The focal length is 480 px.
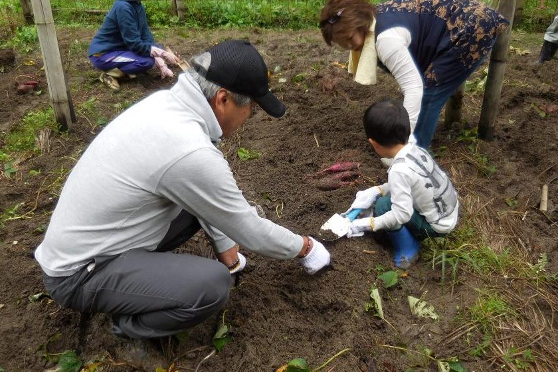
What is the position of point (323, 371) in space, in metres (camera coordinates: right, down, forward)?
(0.20, 0.85, 2.19)

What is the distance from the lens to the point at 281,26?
24.1 feet

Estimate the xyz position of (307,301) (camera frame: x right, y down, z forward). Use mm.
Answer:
(155, 614, 2550)

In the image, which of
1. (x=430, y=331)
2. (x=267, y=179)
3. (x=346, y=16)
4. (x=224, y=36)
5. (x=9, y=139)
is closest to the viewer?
(x=430, y=331)

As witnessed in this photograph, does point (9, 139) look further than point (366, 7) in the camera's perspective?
Yes

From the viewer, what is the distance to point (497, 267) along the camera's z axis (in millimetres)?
2758

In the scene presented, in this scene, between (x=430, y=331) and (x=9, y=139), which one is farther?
(x=9, y=139)

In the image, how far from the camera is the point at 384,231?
9.87 ft

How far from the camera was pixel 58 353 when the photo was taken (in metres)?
2.40

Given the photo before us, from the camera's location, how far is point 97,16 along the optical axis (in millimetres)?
7939

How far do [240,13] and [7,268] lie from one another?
574 cm

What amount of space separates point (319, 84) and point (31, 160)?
279 centimetres

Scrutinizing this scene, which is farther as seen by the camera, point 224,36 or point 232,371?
point 224,36

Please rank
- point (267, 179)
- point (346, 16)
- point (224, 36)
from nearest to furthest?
point (346, 16) → point (267, 179) → point (224, 36)

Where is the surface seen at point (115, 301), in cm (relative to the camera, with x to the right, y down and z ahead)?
(-71, 50, 209)

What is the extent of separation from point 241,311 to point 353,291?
0.61 m

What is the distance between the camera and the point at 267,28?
7331 millimetres

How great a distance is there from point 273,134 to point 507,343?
8.59 feet

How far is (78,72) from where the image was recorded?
5793 mm

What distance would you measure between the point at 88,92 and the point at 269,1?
365cm

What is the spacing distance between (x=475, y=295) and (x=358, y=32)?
1739mm

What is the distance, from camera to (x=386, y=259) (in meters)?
2.86

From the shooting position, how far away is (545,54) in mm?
5297
